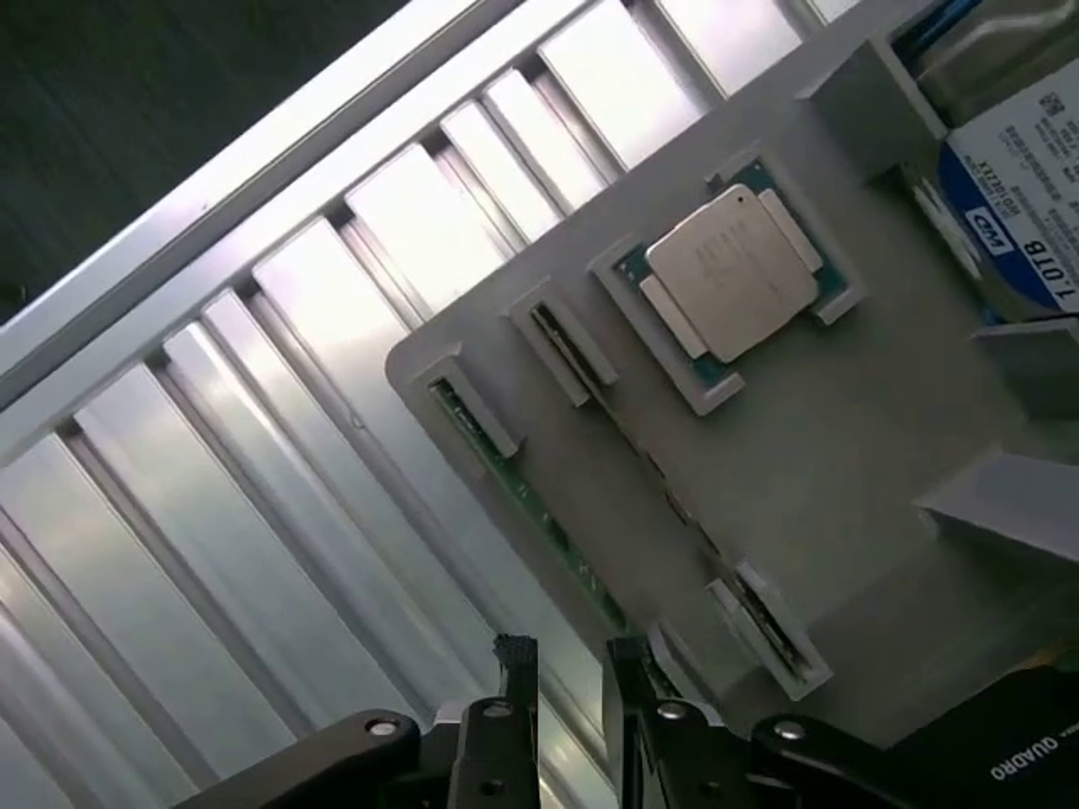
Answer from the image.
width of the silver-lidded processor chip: 3.8 cm
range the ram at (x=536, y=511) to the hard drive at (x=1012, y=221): 15.3 cm
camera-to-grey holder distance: 21.5 cm
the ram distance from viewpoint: 20.2 cm
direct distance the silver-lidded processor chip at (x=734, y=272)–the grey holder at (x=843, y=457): 7.2 cm
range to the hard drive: 17.4 cm
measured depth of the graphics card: 17.1 cm
